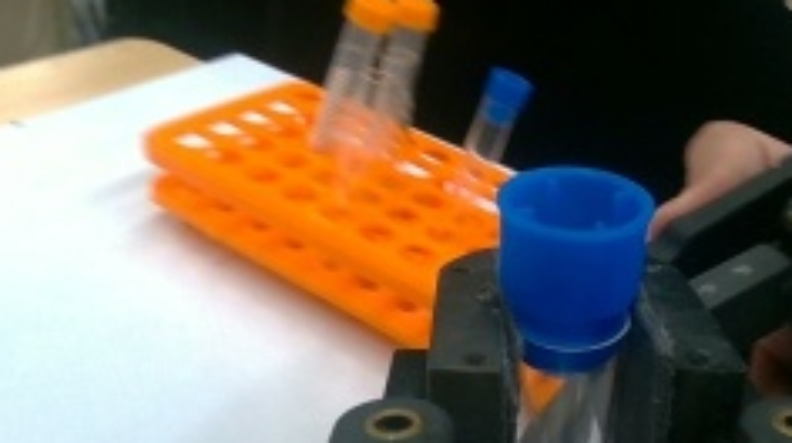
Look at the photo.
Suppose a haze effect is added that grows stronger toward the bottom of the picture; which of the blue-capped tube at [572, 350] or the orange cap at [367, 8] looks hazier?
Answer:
The blue-capped tube.
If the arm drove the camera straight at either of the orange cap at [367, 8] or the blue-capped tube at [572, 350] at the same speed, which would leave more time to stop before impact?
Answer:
The orange cap.
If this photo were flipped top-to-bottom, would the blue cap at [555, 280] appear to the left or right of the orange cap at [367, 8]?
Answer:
Right.
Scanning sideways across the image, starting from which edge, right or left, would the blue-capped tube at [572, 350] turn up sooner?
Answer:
Right.
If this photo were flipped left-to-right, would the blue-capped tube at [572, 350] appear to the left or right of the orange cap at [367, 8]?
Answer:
Left.
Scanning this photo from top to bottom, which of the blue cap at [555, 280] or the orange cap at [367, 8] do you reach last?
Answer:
The blue cap.
